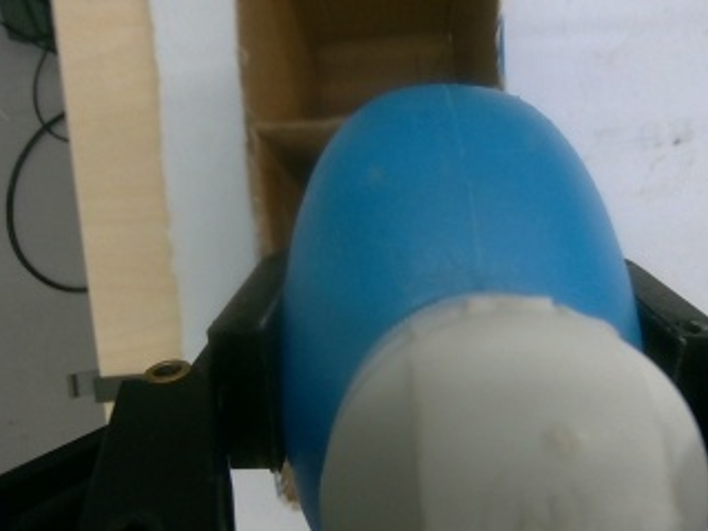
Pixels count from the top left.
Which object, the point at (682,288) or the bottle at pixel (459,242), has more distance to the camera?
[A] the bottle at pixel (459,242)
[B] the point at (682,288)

[B] the point at (682,288)

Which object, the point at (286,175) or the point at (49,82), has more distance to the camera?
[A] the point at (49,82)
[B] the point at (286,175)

[A] the point at (49,82)

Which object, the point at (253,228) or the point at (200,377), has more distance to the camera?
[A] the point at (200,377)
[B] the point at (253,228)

[B] the point at (253,228)

